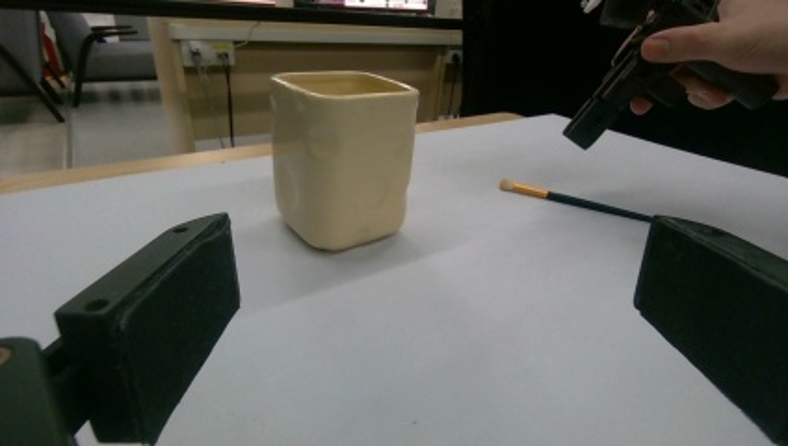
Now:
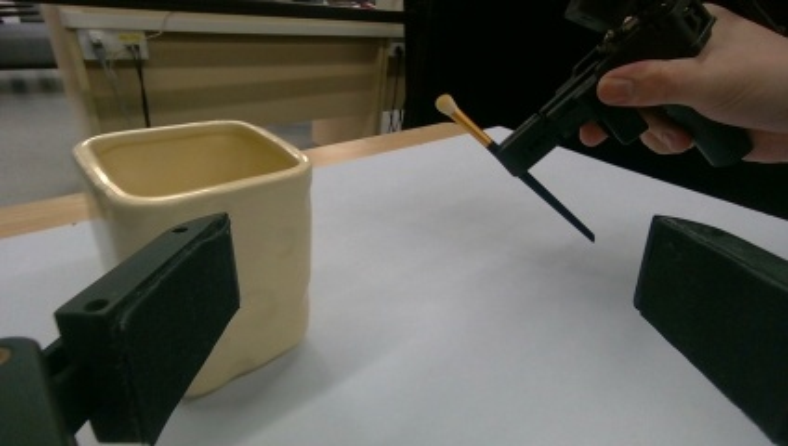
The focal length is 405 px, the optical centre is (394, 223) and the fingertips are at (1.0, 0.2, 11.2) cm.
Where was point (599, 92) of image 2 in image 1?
[643, 52]
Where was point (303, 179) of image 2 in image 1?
[414, 100]
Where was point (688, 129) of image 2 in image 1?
[722, 86]
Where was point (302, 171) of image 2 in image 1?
[413, 94]
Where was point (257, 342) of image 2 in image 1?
[373, 217]
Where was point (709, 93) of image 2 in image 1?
[729, 48]
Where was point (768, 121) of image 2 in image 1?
[782, 65]
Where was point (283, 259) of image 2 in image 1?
[396, 156]
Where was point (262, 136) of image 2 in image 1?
[380, 79]
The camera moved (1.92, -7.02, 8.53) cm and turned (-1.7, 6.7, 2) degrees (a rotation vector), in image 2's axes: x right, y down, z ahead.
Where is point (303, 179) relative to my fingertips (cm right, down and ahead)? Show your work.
In image 1: (414, 100)
Lens distortion: small
Without the rotation = (414, 100) rotated by (1.7, -6.7, -2) degrees = (362, 87)
Parallax in y = 87 − 179 = -92 px
Pixels from centre = 87 − 223 = -136 px
Depth = (focal length × move down − pixels from centre × move ahead) ÷ parallax = (405 × (-7.02) − (-136) × 8.53) ÷ (-92) = (-2843.1 − (-1160.08)) ÷ (-92) = -1683.02 ÷ (-92) = 18.3 cm
Right of the camera = (x − centre x) × depth ÷ focal length = (303 − 394) × 18.3 ÷ 405 = -4.1 cm
Down from the camera = (y − centre y) × depth ÷ focal length = (179 − 223) × 18.3 ÷ 405 = -2.0 cm
Offset = (right, down, depth) − fingertips = (-4.1, -2.0, 18.3) − (1.0, 0.2, 11.2) = (-5.1, -2.2, 7.1) cm
If I closed now, would that point be between the fingertips? no
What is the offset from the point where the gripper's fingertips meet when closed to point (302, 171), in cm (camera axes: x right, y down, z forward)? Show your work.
In image 1: (413, 94)
Lens distortion: small
Without the rotation = (413, 94) rotated by (1.7, -6.7, -2) degrees = (361, 81)
Parallax in y = 81 − 171 = -90 px
Pixels from centre = 81 − 223 = -142 px
Depth = (focal length × move down − pixels from centre × move ahead) ÷ parallax = (405 × (-7.02) − (-142) × 8.53) ÷ (-90) = (-2843.1 − (-1211.26)) ÷ (-90) = -1631.84 ÷ (-90) = 18.1 cm
Right of the camera = (x − centre x) × depth ÷ focal length = (302 − 394) × 18.1 ÷ 405 = -4.1 cm
Down from the camera = (y − centre y) × depth ÷ focal length = (171 − 223) × 18.1 ÷ 405 = -2.3 cm
Offset = (right, down, depth) − fingertips = (-4.1, -2.3, 18.1) − (1.0, 0.2, 11.2) = (-5.1, -2.5, 6.9) cm
If I closed now, would that point be between the fingertips? no
